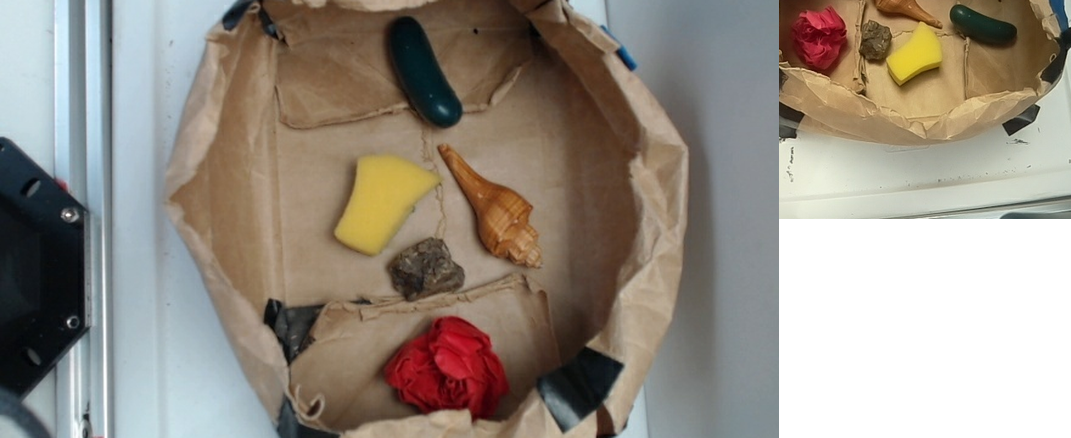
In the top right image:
How far away from the viewer does the white board at [898, 179] sit?
Options: 14.4 cm | 3.9 cm | 7.5 cm | 27.4 cm
27.4 cm
How far away from the viewer does the bin at [871, 115] sit?
Options: 25.9 cm | 15.8 cm
15.8 cm
How far away from the viewer does the pickle at [981, 25] sit?
Options: 29.2 cm | 6.7 cm | 17.9 cm | 11.0 cm
29.2 cm
How far away from the viewer does pixel [882, 83] sit?
Options: 18.6 cm | 28.8 cm
28.8 cm
How far away from the viewer does pixel [825, 147] sit?
Options: 27.1 cm | 18.1 cm
27.1 cm
How far away from the viewer does pixel [893, 199] sit?
Options: 27.0 cm | 14.4 cm
27.0 cm
closer one? pixel [1070, 56] / pixel [801, 60]
Options: pixel [1070, 56] | pixel [801, 60]
pixel [801, 60]
